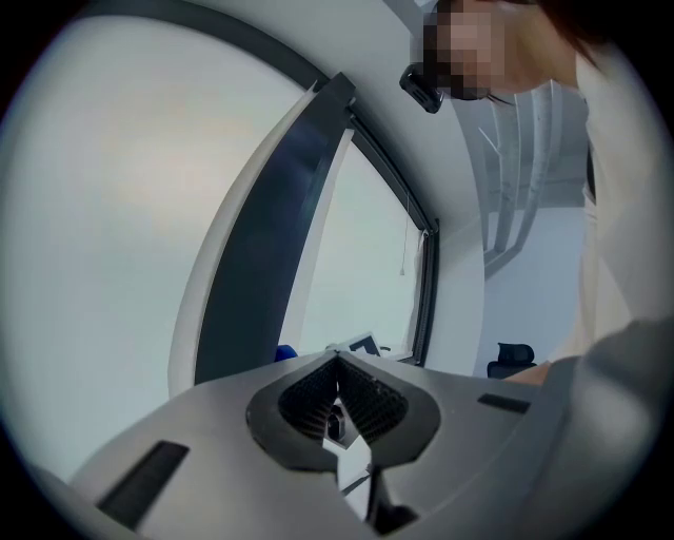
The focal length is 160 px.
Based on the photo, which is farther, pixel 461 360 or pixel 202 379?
pixel 461 360

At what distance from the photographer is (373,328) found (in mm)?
553

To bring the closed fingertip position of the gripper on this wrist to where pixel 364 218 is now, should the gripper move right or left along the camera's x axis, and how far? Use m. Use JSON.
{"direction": "right", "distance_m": 0.091}

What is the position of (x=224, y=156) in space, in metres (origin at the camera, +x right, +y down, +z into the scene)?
(-0.197, -0.205, 0.212)

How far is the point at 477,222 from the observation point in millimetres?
724

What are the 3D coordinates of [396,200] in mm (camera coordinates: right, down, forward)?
(289, -337, 694)

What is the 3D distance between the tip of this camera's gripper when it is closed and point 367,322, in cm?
44.4

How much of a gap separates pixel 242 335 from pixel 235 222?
0.467 ft

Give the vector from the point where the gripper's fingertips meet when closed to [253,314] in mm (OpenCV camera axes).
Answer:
(-115, 3, 79)

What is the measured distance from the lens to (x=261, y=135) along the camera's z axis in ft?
0.816

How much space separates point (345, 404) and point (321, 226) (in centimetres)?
37.0

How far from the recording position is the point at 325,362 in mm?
89

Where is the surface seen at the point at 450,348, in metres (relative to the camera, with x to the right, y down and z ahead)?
(0.584, 0.394, 0.662)

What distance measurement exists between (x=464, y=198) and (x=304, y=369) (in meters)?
1.036

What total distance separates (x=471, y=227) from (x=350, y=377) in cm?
107.4

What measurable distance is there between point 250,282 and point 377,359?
17.1cm

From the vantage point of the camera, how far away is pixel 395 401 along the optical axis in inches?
2.21

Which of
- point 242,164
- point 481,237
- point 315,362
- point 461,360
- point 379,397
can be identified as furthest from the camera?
point 481,237

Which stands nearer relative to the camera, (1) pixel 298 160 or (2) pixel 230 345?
(2) pixel 230 345

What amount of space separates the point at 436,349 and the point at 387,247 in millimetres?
612

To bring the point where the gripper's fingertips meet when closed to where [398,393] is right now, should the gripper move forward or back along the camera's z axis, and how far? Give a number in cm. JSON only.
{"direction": "back", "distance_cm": 5.5}

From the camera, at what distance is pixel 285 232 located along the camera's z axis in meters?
0.224

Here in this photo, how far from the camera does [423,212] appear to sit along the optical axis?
733 mm

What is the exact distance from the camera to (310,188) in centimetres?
27.1

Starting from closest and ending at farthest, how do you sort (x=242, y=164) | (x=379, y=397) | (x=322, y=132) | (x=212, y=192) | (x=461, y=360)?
(x=379, y=397) → (x=212, y=192) → (x=242, y=164) → (x=322, y=132) → (x=461, y=360)

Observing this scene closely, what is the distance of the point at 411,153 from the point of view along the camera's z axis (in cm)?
55.2

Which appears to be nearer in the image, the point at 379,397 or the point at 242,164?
the point at 379,397
